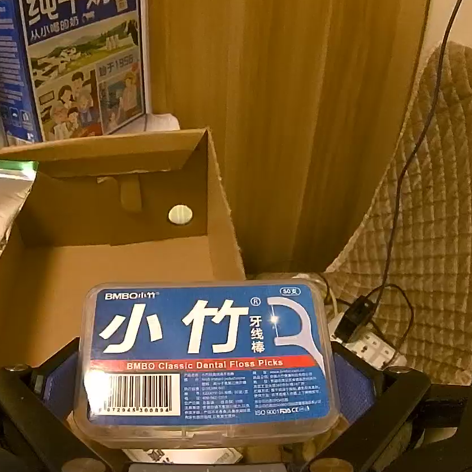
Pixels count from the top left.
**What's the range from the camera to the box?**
17.0 inches

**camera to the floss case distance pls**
4.6 inches

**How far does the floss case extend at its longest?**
2.8 inches

